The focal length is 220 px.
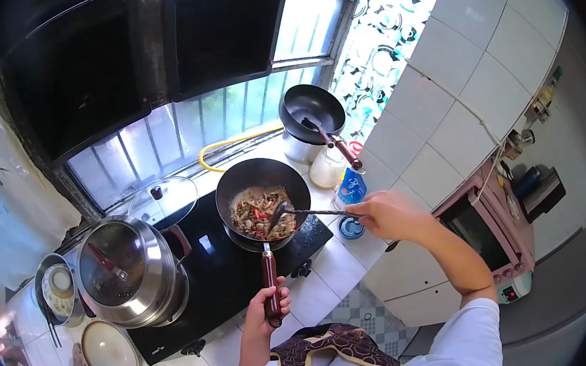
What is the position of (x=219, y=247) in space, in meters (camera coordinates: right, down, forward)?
(-0.406, 0.355, 1.124)

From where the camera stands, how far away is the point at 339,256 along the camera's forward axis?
0.695 m

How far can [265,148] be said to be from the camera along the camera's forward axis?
91.5cm

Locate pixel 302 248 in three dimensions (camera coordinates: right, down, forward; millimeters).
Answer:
(28, 194, 630)

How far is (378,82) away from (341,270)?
711mm

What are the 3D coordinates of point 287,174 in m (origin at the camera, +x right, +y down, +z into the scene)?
(-0.018, -0.025, 0.653)

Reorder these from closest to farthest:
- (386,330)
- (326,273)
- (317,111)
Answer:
(326,273)
(317,111)
(386,330)

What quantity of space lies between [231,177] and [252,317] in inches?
14.99

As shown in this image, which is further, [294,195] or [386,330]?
[386,330]

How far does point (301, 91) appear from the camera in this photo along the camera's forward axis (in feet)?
2.795

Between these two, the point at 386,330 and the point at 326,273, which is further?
the point at 386,330

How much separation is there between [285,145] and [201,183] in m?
0.395

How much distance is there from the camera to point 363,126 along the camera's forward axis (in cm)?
92.6

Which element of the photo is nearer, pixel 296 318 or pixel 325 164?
pixel 296 318

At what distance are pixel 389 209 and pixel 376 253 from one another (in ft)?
1.644

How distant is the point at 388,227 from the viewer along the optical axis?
11.86 inches

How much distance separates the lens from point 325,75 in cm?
91.2

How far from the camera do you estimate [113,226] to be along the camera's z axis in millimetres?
326

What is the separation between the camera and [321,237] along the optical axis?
0.656 m

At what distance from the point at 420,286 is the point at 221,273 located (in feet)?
3.569

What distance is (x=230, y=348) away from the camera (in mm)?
459

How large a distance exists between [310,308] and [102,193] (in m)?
0.792

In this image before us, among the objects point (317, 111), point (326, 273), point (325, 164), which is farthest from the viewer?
point (317, 111)
